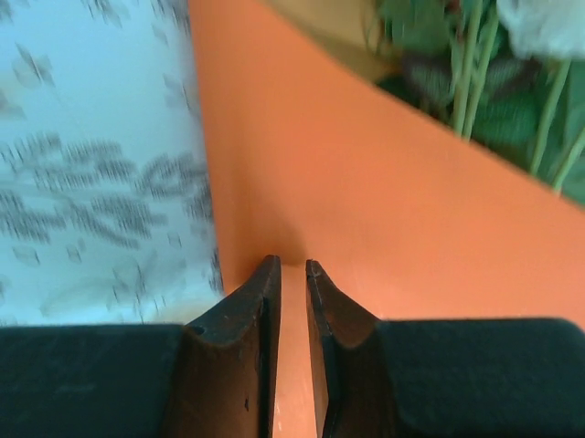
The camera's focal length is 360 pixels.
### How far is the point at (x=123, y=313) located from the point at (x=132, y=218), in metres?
0.037 m

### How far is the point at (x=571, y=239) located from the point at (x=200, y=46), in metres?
0.213 m

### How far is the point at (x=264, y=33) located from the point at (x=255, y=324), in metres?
0.113 m

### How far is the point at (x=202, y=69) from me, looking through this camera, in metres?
0.135 m

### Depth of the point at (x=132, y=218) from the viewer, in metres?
0.132 m

